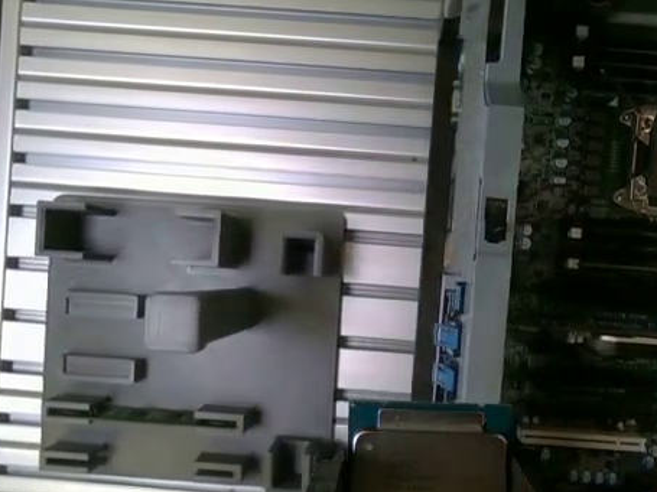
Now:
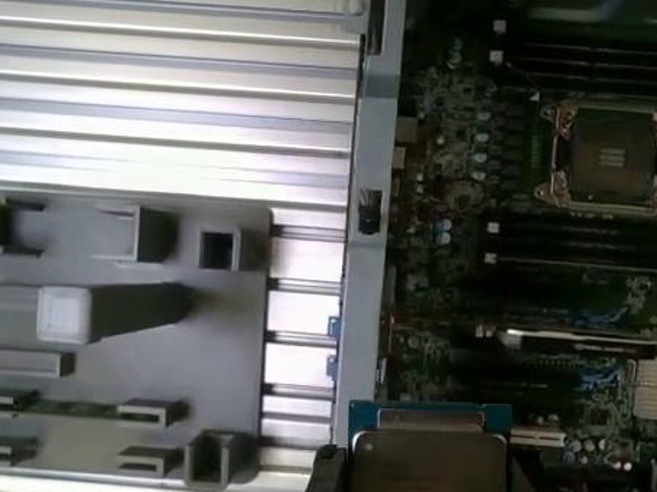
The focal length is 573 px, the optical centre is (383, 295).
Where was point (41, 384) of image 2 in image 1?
[112, 390]
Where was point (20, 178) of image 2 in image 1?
[91, 183]
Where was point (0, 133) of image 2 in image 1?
[71, 138]
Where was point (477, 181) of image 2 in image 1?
[557, 186]
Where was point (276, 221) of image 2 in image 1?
[349, 226]
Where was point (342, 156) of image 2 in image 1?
[418, 161]
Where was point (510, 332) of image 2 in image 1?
[603, 338]
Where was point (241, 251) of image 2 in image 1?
[323, 257]
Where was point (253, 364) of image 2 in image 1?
[327, 370]
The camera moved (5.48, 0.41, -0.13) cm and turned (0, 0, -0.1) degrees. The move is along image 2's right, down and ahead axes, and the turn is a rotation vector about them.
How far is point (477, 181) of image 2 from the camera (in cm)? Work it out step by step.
In image 1: (557, 186)
Lens distortion: small
With the camera's turn undone = (557, 186) rotated by (0, 0, 0.1) degrees = (557, 186)
Shift in x = 557 - 477 = 80 px
Pixels from centre = 557 - 383 = 174 px
Depth = (focal length * move right - pixels from centre * move ahead) / shift = (573 * 5.48 - 174 * (-0.13)) / 80 = (3140.04 - (-22.62)) / 80 = 3162.66 / 80 = 39.5 cm
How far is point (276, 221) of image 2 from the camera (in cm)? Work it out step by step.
In image 1: (349, 226)
Lens distortion: small
With the camera's turn undone = (349, 226) rotated by (0, 0, 0.1) degrees = (349, 226)
Shift in x = 349 - 276 = 73 px
Pixels from centre = 349 - 383 = -34 px
Depth = (focal length * move right - pixels from centre * move ahead) / shift = (573 * 5.48 - (-34) * (-0.13)) / 73 = (3140.04 - 4.42) / 73 = 3135.62 / 73 = 43.0 cm
